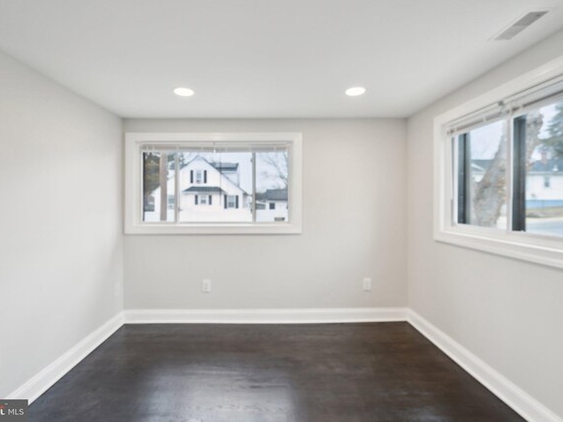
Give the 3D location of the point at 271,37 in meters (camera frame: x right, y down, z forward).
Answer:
(-0.06, -0.96, 1.66)

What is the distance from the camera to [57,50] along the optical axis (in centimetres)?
178

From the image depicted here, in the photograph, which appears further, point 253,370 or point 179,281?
point 179,281

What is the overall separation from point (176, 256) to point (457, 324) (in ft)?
8.89

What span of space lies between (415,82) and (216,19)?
1.56 metres

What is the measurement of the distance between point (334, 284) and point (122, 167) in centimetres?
260

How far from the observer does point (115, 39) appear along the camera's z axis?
5.46ft

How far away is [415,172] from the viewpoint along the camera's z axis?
3.14 metres

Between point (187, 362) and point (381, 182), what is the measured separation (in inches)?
100

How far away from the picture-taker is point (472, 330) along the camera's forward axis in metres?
2.32

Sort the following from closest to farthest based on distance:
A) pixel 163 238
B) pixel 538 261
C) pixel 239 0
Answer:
pixel 239 0
pixel 538 261
pixel 163 238

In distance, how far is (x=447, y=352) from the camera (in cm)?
257

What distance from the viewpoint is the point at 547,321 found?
5.66 ft

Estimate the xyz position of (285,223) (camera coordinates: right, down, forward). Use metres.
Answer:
(0.04, 0.14, 3.31)

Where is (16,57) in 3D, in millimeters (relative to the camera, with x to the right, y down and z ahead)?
(-1647, -952, 1841)

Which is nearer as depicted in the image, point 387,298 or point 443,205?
point 443,205

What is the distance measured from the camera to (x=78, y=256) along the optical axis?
8.11 ft

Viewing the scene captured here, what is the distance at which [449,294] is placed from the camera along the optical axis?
260 centimetres

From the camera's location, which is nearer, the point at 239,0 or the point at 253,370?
the point at 239,0

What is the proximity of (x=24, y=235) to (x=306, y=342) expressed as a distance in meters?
2.33

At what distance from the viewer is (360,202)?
3274 millimetres

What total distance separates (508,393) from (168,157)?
3.50m

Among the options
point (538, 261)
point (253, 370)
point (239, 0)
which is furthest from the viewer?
point (253, 370)
